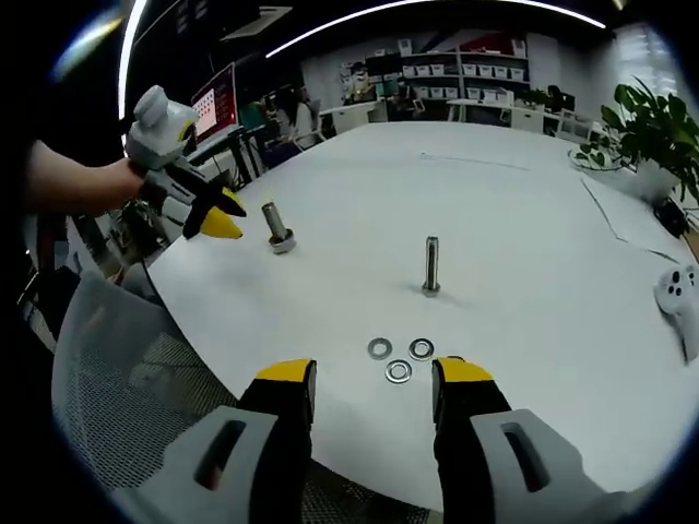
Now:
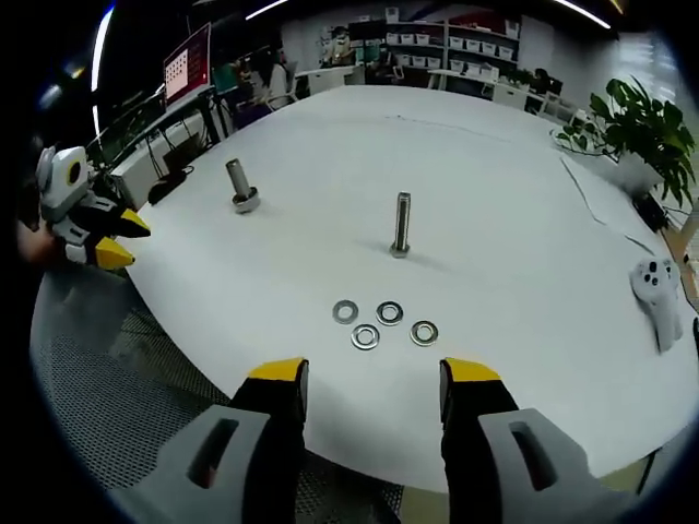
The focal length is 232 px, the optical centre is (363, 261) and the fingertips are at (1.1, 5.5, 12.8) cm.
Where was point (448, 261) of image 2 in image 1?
[476, 297]
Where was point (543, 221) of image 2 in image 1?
[566, 247]
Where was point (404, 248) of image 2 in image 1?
[435, 287]
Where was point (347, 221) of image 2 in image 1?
[379, 262]
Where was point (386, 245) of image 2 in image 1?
[417, 285]
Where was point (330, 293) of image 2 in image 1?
[363, 331]
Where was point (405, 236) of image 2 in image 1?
[435, 276]
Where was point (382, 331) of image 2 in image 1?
[414, 366]
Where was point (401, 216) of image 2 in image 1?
[430, 258]
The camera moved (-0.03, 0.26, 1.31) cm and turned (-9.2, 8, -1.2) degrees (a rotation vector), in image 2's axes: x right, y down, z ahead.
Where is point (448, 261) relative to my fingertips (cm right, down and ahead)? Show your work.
Same point in image 1: (476, 297)
Lens distortion: too large to triangulate
Depth ≈ 19.3 cm
Right of the camera ≈ 7.4 cm
Down from the camera ≈ 0.0 cm
Offset = (right, down, depth) − fingertips = (7.4, 0.0, 19.3) − (1.1, 5.5, 12.8) = (6.3, -5.5, 6.5) cm
If I closed now, would that point be between the fingertips? no
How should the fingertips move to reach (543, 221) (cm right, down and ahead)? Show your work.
Same point in image 1: (566, 247)
Lens distortion: too large to triangulate
Depth ≈ 22.1 cm
Right of the camera ≈ 22.3 cm
Down from the camera ≈ -5.0 cm
Offset = (right, down, depth) − fingertips = (22.3, -5.0, 22.1) − (1.1, 5.5, 12.8) = (21.2, -10.5, 9.3) cm
If I closed now, would that point be between the fingertips? no
